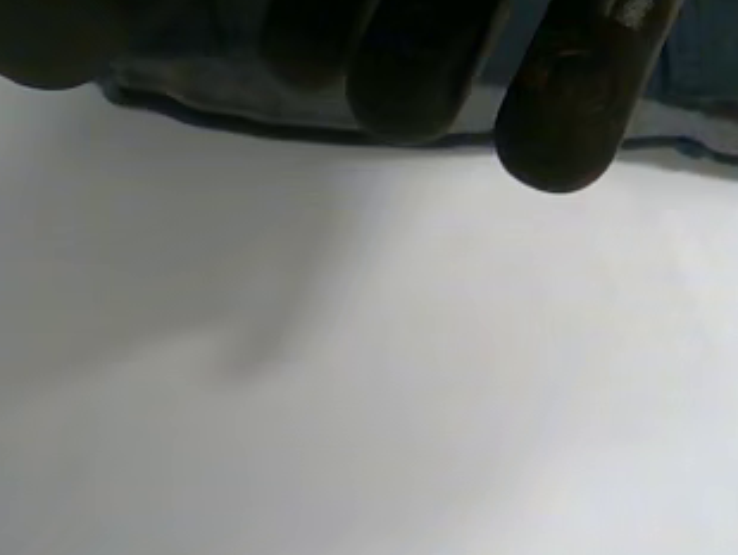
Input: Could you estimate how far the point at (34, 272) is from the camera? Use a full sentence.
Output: From the viewpoint of this photo, the point at (34, 272) is 0.179 meters away.
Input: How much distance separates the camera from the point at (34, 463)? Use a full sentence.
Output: The picture puts the point at (34, 463) at a depth of 0.172 meters.
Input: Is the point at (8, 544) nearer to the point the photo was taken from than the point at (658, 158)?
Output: yes
